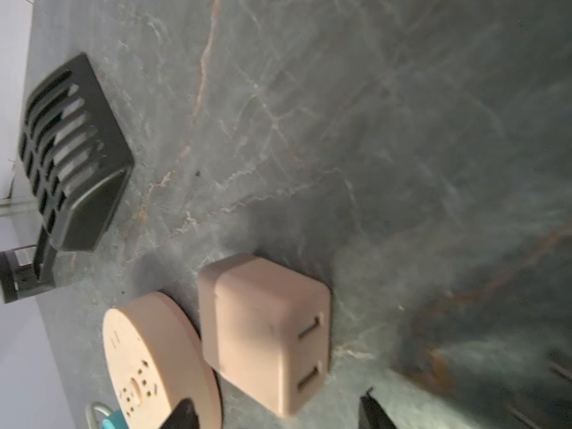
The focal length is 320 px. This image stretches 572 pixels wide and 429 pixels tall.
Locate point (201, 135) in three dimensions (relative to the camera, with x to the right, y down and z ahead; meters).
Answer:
(-0.039, -0.033, 0.148)

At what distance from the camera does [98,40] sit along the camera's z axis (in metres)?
0.200

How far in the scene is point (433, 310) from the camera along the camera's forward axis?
0.090 m

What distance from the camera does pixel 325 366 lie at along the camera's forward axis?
113mm

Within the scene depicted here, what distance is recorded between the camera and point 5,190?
1.952 feet

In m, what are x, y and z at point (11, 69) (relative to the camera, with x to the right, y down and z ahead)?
(-0.289, -0.141, 0.337)

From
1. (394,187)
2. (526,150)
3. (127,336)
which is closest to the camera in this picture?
(526,150)

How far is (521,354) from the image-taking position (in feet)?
0.256

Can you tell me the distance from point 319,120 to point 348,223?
0.032 m

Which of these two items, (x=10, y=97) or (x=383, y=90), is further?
(x=10, y=97)

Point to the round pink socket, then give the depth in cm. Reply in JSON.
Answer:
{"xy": [154, 364], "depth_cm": 15.5}

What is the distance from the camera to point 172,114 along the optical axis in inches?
6.33

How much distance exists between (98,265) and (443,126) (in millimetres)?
295

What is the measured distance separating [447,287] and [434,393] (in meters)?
0.031

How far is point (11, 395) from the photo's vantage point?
1.903 feet

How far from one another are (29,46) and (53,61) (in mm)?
78

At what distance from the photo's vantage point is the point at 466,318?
8.5 centimetres

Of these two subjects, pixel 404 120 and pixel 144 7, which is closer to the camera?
pixel 404 120
